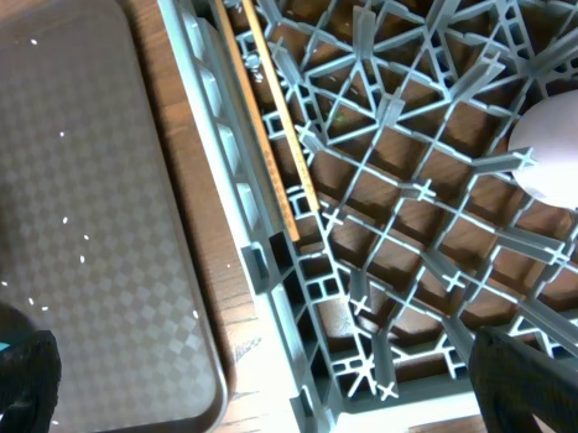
Operator: How much farther away does the spot at pixel (118, 386) sit than the spot at pixel (284, 16)?
Robot: 0.055m.
Operator: How much farther away does the spot at pixel (456, 184) sit than the spot at pixel (276, 343)?
Robot: 0.068m.
Operator: Report the depth value at the spot at pixel (183, 261).
Robot: 0.349m.
Operator: The spot at pixel (371, 403) — depth?
Robot: 0.312m.
Operator: Is the spot at pixel (151, 52) more distant from the camera than 0.82m? Answer yes or no.
Robot: No.
